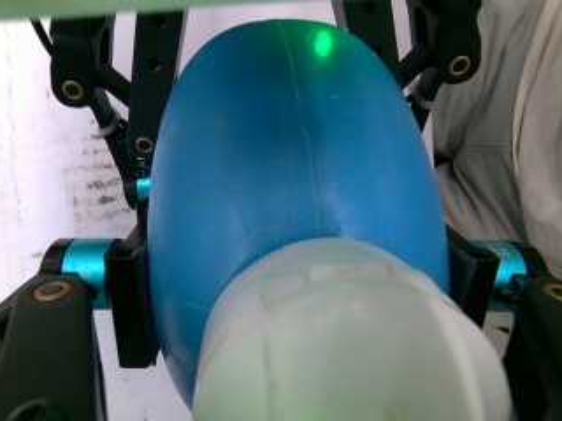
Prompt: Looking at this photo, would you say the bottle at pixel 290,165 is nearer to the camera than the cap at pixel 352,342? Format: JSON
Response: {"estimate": false}

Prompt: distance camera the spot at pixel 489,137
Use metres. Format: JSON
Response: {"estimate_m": 0.428}

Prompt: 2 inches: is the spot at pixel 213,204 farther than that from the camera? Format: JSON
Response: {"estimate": true}

